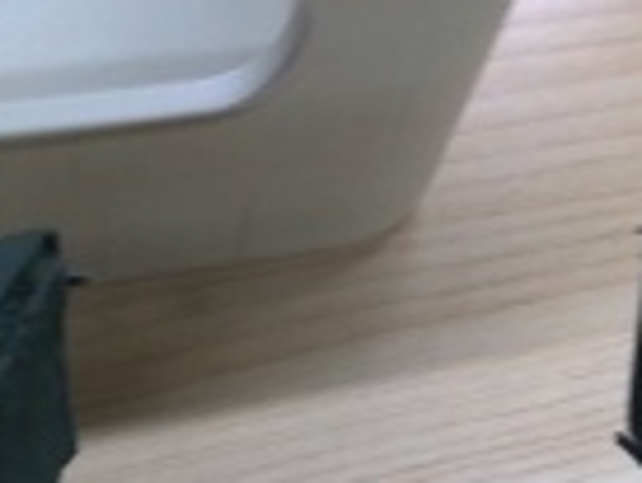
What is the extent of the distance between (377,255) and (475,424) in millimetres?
39

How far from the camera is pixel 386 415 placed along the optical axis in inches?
6.96

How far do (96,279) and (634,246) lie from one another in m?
0.108

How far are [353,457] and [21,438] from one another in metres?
0.095

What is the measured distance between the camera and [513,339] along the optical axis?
19.1 cm

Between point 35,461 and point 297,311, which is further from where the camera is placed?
point 297,311

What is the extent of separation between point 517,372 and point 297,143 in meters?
0.061

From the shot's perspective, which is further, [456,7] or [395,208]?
[395,208]

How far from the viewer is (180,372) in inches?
6.91

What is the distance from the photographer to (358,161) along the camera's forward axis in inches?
6.73

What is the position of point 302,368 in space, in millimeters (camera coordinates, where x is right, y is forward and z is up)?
(-4, 180, -22)

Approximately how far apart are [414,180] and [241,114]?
0.157 feet

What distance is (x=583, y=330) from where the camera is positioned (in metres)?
0.195

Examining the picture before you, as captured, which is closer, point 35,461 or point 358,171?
point 35,461

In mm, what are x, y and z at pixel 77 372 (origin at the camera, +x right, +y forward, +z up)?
(-42, 172, -23)

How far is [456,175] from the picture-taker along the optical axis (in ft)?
0.706

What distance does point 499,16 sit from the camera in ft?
0.510

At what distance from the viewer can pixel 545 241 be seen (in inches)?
8.16

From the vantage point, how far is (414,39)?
0.148m

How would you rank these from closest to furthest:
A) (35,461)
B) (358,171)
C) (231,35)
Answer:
(35,461)
(358,171)
(231,35)

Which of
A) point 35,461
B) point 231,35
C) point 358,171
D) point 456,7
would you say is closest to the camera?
point 35,461

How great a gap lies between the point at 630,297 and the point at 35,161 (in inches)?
4.66

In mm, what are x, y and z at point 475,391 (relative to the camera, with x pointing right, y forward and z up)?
(27, 182, -27)
